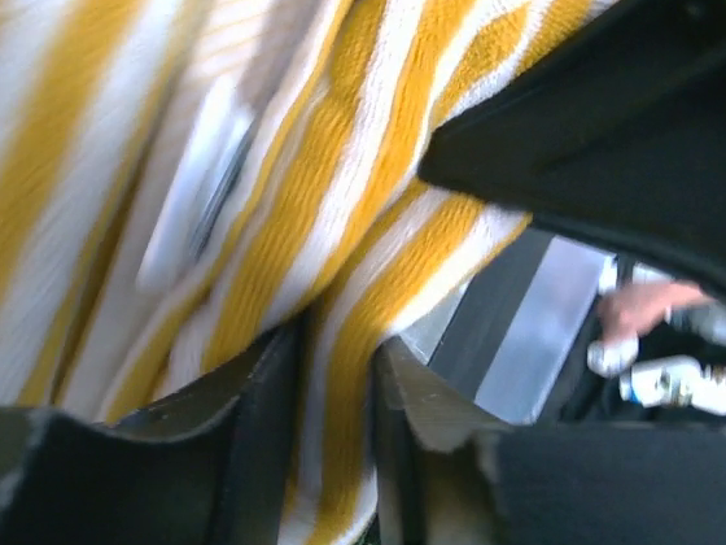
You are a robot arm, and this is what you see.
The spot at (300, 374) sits 13.5cm from the camera.
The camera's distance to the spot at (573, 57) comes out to 12.8cm.
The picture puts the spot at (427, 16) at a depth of 12.8cm.
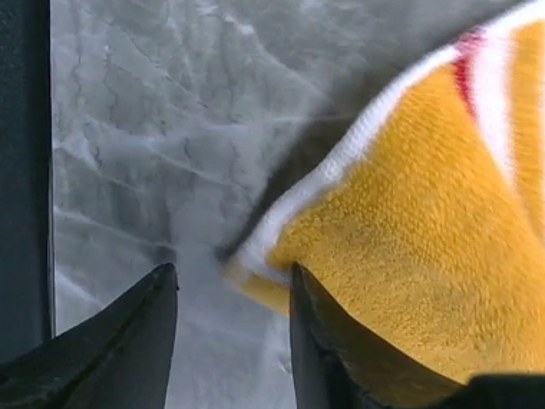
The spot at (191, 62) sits 12.0cm from the camera.
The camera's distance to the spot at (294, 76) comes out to 12.6cm.
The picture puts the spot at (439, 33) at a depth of 12.5cm.
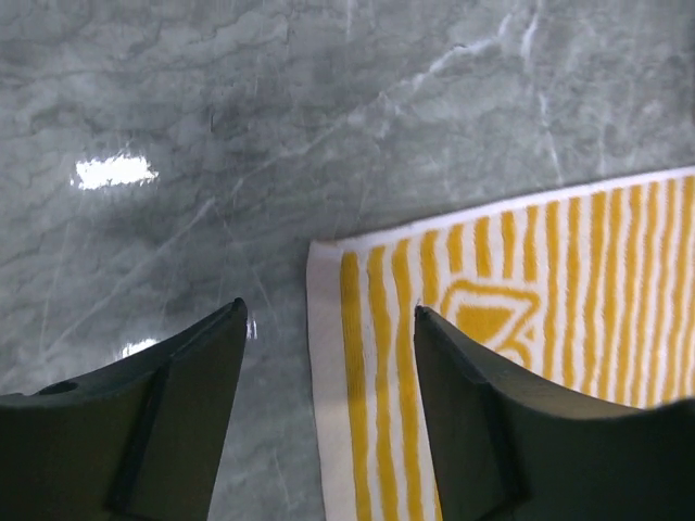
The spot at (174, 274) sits 17.8cm from the camera.
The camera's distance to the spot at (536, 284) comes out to 24.1cm.
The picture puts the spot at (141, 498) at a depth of 7.8cm.
